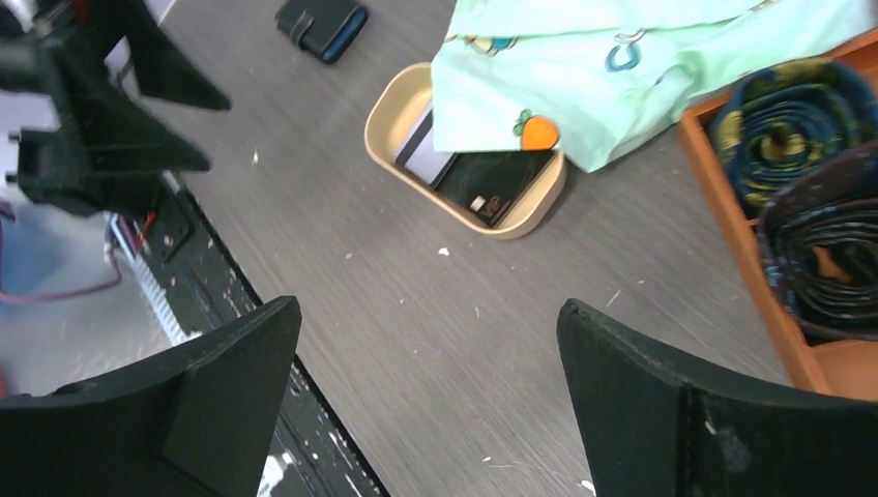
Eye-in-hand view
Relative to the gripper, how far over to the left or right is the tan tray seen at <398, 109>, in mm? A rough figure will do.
31 mm left

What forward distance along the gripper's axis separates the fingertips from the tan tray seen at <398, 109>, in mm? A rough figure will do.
314 mm

